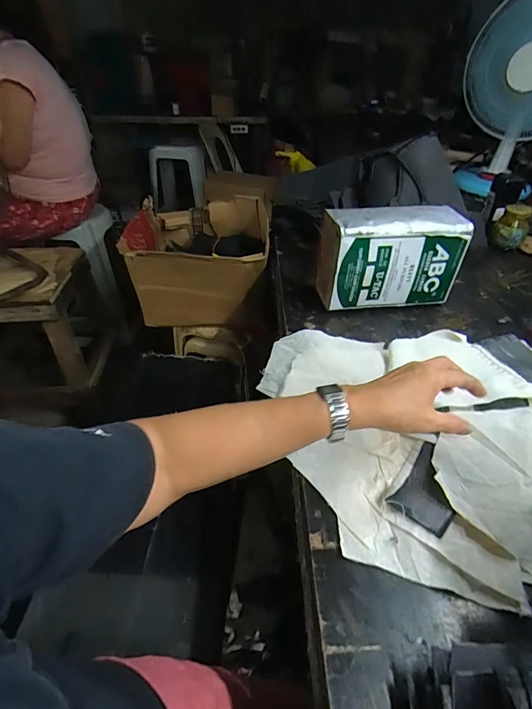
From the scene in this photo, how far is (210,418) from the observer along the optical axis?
369mm

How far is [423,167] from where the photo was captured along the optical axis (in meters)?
0.787

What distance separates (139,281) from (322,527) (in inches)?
31.47

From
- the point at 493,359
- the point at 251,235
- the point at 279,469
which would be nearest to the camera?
the point at 493,359

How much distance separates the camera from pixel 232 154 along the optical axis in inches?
85.55

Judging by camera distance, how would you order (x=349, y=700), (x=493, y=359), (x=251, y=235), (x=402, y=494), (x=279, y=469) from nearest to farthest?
(x=349, y=700) → (x=402, y=494) → (x=493, y=359) → (x=279, y=469) → (x=251, y=235)

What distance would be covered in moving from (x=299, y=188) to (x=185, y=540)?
0.845 meters

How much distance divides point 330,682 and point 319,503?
0.503 feet

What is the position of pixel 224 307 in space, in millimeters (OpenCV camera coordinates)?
(-107, -122, 991)

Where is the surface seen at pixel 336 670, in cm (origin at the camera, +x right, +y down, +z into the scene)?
(5.8, 25.9, 31.1)

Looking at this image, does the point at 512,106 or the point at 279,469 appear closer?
the point at 279,469

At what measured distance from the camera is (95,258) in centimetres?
172.0

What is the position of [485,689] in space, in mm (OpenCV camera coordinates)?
(155, 238, 268)

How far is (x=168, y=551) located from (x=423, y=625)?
15.76 inches

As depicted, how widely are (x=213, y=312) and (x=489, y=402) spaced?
703 mm

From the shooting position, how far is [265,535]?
102.4cm

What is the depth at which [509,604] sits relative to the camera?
1.130 ft

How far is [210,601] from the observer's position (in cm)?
54.4

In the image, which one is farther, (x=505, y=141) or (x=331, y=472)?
(x=505, y=141)

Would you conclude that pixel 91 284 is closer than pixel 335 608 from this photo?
No

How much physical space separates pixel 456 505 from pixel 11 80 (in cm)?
171.9

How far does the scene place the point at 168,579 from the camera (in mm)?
554

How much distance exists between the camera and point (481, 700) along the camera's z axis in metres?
0.266
